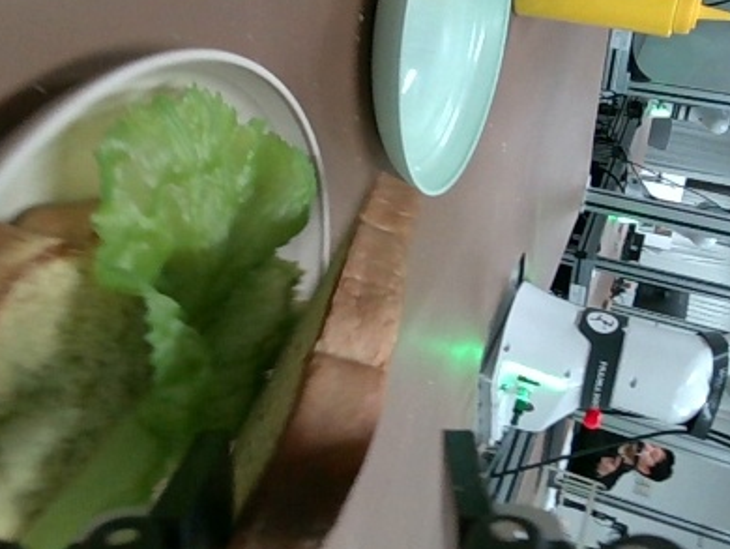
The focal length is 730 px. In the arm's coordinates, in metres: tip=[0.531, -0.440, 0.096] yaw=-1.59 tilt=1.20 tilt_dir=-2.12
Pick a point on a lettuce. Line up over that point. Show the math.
Lettuce: pixel (199, 223)
Where the gripper would land: (68, 365)
Gap right in the picture ≈ 0.040 m
Gap up in the picture ≈ 0.025 m
Picture right, in the arm's axes = (cos(yaw), sin(yaw)) = (cos(-1.59), sin(-1.59)) = (-0.019, -1.000)
Picture up, in the arm's axes = (-sin(yaw), cos(yaw)) = (1.000, -0.019)
Move = gap right × picture right + gap up × picture up = 0.040 × (-0.019, -1.000) + 0.025 × (1.000, -0.019) = (0.024, -0.040) m
Goal = tip + move = (0.531, -0.440) + (0.024, -0.040) = (0.555, -0.480) m
Length of the move = √(0.024² + (-0.040)²) = 0.047 m
Lined up before moving (within 0.02 m)? 0.047 ≥ 0.02, so no
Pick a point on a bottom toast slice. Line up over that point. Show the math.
Bottom toast slice: pixel (2, 375)
Where the gripper would land: (68, 365)
Gap right in the picture ≈ -0.016 m
Gap up in the picture ≈ 0.011 m
Picture right, in the arm's axes = (cos(yaw), sin(yaw)) = (cos(-1.59), sin(-1.59)) = (-0.019, -1.000)
Picture up, in the arm's axes = (-sin(yaw), cos(yaw)) = (1.000, -0.019)
Move = gap right × picture right + gap up × picture up = -0.016 × (-0.019, -1.000) + 0.011 × (1.000, -0.019) = (0.011, 0.016) m
Goal = tip + move = (0.531, -0.440) + (0.011, 0.016) = (0.542, -0.424) m
Length of the move = √(0.011² + 0.016²) = 0.019 m
Lined up before moving (within 0.02 m)? 0.019 < 0.02, so yes
